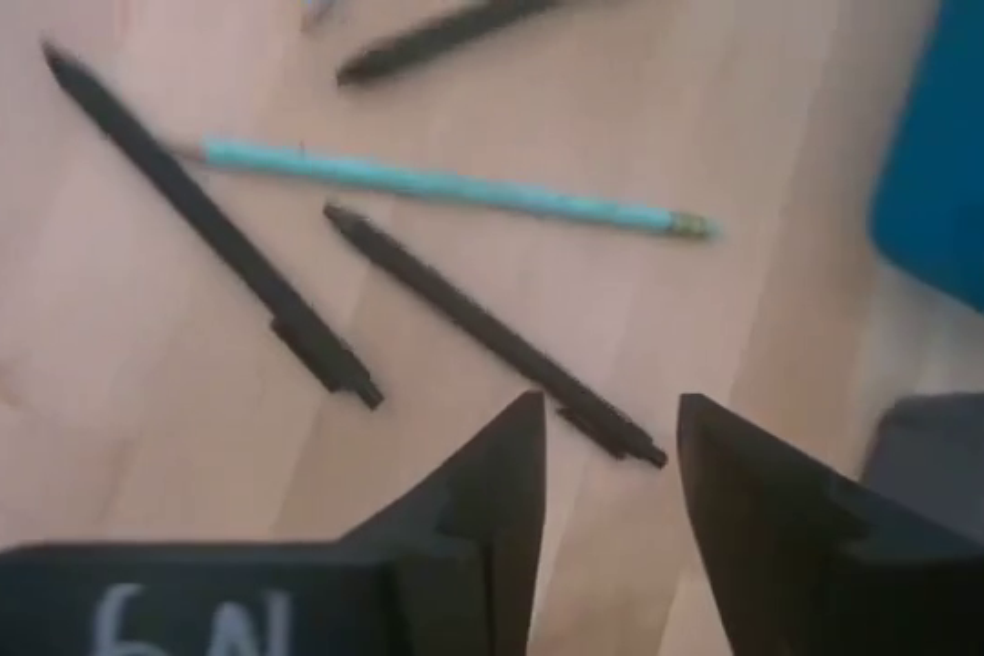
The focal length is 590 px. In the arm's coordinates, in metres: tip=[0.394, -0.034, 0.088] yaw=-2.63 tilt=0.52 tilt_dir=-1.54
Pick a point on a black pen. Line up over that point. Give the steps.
Black pen: at (491, 338)
Spot straight below the gripper: (504, 404)
Error right in the image ≈ -0.005 m
Error up in the image ≈ 0.022 m
Image right, in the arm's axes = (cos(yaw), sin(yaw)) = (cos(-2.63), sin(-2.63)) = (-0.872, -0.490)
Image up, in the arm's axes = (-sin(yaw), cos(yaw)) = (0.490, -0.872)
Move = error right * image right + error up * image up = -0.005 * (-0.872, -0.490) + 0.022 * (0.490, -0.872) = (0.015, -0.017) m
Goal = tip + move = (0.394, -0.034) + (0.015, -0.017) = (0.409, -0.051) m
Length of the move = sqrt(0.015^2 + (-0.017)^2) = 0.023 m
Lined up already (within 0.02 m)? 0.023 >= 0.02, so no
